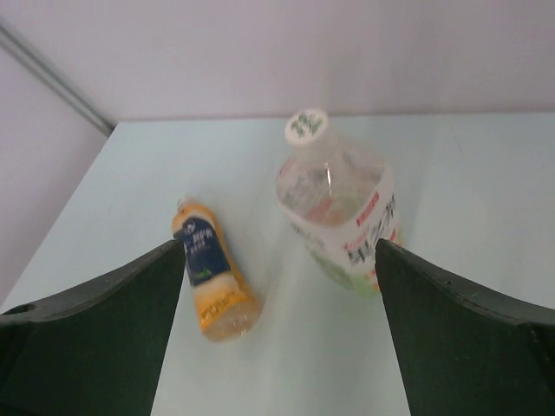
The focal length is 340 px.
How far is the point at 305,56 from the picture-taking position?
17.53 inches

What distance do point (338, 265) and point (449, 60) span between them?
0.28m

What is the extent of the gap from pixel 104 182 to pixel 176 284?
60.6cm

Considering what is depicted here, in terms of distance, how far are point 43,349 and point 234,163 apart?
1.632ft

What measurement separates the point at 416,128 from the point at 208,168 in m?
0.33

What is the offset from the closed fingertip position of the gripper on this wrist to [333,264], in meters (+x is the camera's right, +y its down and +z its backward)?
(0.047, 0.032, -0.152)

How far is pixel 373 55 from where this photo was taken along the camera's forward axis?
1.349 ft

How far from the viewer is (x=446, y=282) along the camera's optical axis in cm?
9.5

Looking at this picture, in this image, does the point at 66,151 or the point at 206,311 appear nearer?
the point at 206,311

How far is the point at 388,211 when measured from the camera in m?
0.26

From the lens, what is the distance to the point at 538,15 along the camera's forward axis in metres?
0.32

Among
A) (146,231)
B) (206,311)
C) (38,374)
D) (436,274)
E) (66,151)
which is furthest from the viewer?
(66,151)

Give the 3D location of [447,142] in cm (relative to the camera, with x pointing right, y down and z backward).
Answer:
(21.1, -8.5, -42.7)

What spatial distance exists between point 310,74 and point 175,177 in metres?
0.28

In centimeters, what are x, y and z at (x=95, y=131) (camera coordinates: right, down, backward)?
(-42.0, -17.8, -76.2)

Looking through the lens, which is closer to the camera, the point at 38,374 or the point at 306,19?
the point at 38,374

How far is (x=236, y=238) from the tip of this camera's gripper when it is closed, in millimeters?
332

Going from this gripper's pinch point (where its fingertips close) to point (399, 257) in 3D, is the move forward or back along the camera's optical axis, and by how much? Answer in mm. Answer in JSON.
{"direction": "back", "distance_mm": 30}

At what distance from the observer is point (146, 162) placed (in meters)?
0.64

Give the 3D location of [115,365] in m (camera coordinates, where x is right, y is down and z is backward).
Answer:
(-0.045, 0.042, -0.090)

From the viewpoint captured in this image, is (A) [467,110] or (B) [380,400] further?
(A) [467,110]

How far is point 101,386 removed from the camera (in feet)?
0.27

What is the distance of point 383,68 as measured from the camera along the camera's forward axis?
42.3cm

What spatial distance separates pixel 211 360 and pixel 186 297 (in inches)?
3.70

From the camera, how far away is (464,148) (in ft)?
1.36

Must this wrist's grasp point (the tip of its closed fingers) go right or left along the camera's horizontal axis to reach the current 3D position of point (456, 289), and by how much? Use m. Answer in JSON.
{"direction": "right", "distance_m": 0.048}

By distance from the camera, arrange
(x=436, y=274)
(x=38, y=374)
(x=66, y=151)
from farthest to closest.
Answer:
(x=66, y=151) > (x=436, y=274) > (x=38, y=374)
